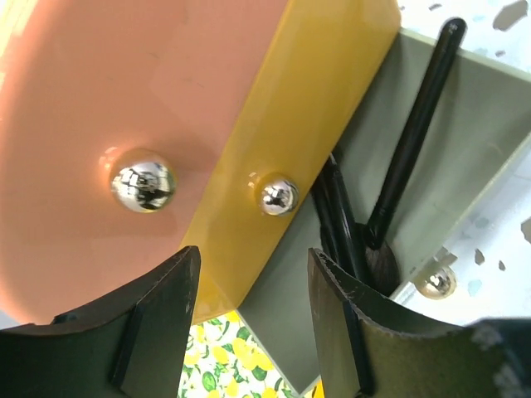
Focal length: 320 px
- What advance is still needed to bring the fingertips level with the stowed brushes at column 411, row 137 (centimeters)? Tell me briefly.
- 6.6 cm or so.
- my fingertips and the yellow drawer at column 319, row 95, less than 21 cm apart? Reply YES or NO.
- YES.
- do i go right to grab the stowed brushes at column 411, row 137? Reply YES or NO.
- YES.
